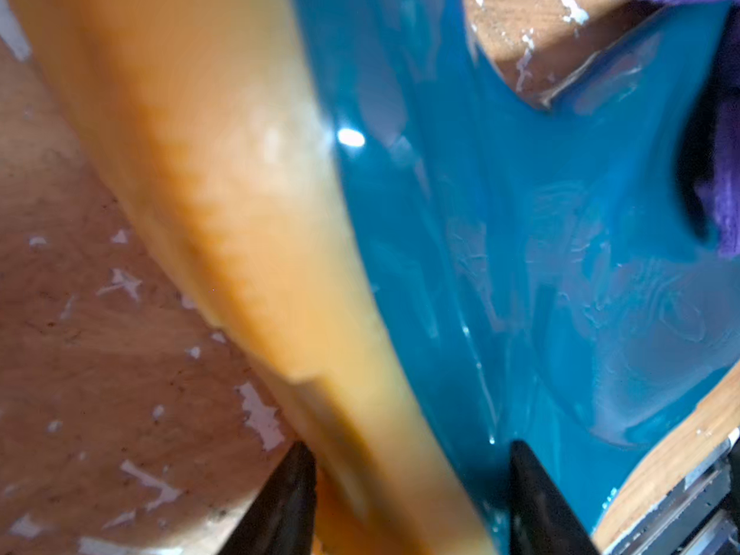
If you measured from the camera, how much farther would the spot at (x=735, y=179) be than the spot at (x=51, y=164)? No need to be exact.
around 5 cm
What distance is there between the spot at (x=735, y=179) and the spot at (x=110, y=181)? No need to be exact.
around 20 cm
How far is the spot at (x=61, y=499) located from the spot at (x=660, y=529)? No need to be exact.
around 27 cm
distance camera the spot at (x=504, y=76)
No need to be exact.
around 13 cm
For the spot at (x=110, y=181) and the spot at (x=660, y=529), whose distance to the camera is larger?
the spot at (x=660, y=529)
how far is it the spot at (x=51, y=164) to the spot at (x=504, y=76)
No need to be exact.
around 13 cm
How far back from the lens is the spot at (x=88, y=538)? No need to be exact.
around 11 cm
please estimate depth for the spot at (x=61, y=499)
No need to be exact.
around 10 cm
